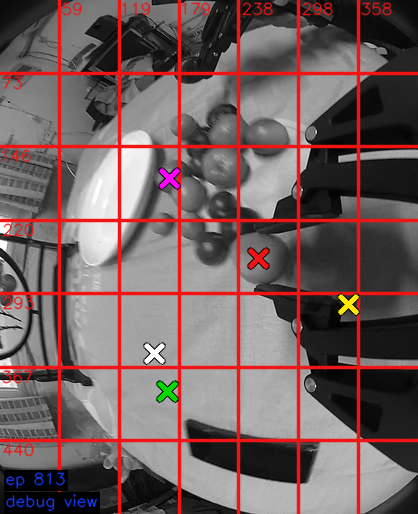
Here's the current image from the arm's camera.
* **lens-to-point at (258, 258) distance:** 10.9 centimetres
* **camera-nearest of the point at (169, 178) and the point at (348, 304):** The point at (348, 304)
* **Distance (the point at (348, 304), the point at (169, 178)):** 22.1 centimetres
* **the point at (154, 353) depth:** 22.7 centimetres
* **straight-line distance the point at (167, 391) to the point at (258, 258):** 21.2 centimetres
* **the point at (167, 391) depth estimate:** 20.7 centimetres
